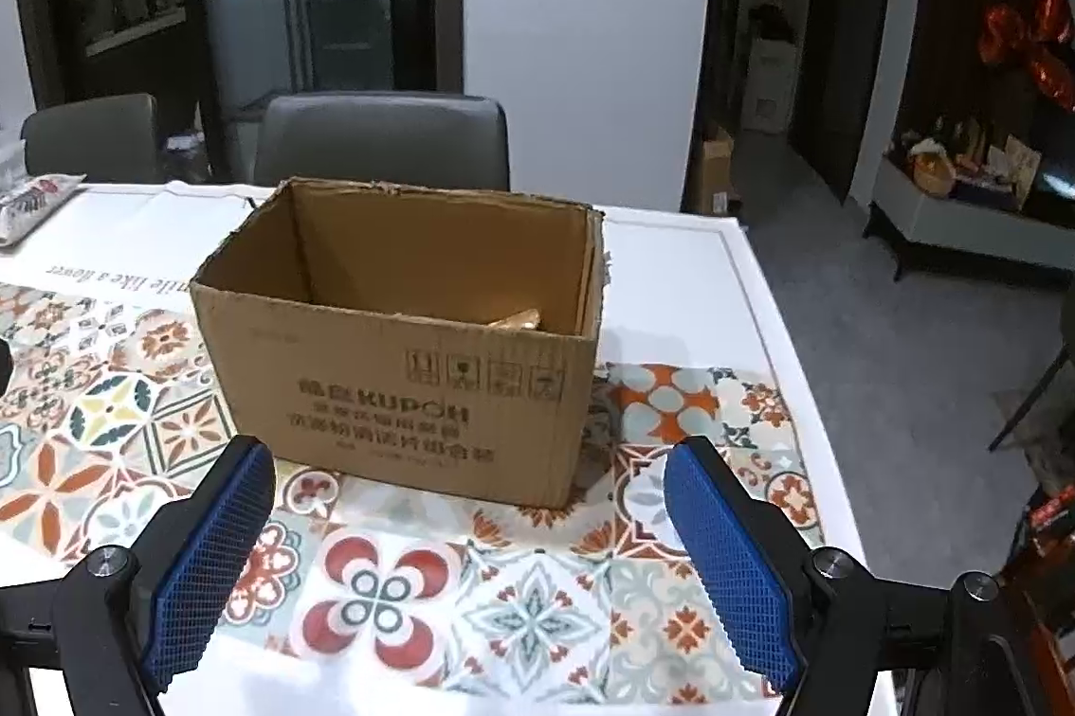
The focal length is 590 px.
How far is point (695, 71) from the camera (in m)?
1.320
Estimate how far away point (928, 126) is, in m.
1.861
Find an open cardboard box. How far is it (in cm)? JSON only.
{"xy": [403, 374], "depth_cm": 31.0}
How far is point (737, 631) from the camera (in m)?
0.075
